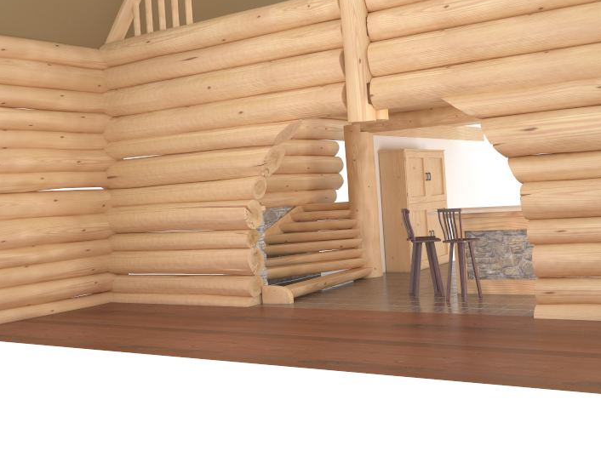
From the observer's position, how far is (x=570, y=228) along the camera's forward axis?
28.4 ft

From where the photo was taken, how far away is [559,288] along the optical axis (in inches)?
346

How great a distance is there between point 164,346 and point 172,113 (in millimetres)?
4707

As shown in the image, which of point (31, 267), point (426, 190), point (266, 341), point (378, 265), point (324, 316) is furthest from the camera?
point (426, 190)

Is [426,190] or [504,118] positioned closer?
[504,118]

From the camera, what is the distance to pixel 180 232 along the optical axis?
41.0 feet

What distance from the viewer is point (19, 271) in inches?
473

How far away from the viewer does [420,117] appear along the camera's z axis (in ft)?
43.8

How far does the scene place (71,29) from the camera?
12.6 m

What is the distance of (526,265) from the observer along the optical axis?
1076 centimetres

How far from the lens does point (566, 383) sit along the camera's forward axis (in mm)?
6029

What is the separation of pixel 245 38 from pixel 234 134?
1479 mm

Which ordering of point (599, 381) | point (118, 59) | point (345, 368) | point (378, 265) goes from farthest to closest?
point (378, 265)
point (118, 59)
point (345, 368)
point (599, 381)

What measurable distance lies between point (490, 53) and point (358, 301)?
418cm

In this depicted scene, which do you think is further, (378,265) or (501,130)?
(378,265)

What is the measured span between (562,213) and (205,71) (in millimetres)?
6112

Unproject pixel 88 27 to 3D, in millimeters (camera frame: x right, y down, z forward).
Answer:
(-3550, -3332, 12842)

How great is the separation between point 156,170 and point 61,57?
2.40 meters

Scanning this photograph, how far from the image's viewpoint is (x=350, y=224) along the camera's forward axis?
14.2 meters

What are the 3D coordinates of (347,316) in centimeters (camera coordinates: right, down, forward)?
(63, 120, 1008)

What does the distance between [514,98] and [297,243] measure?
19.1 feet

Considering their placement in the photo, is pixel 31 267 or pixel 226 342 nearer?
pixel 226 342

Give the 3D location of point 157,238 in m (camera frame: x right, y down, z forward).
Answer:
(-2.37, 0.21, 12.72)
